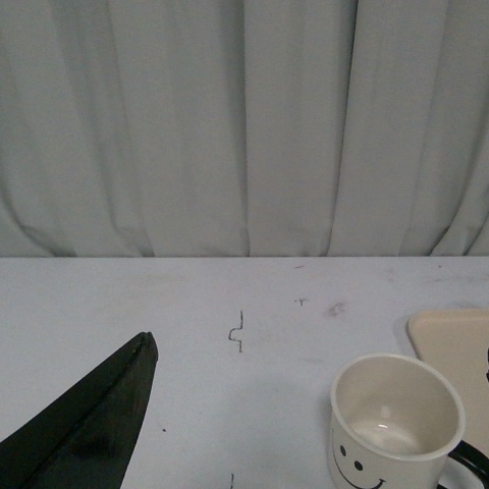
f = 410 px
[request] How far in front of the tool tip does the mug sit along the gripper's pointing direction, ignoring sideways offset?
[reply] Estimated 16.5 centimeters.
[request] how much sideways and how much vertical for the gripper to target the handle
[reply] Shift 11.9 centimeters right and 18.8 centimeters down.
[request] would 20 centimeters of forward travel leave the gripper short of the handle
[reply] no
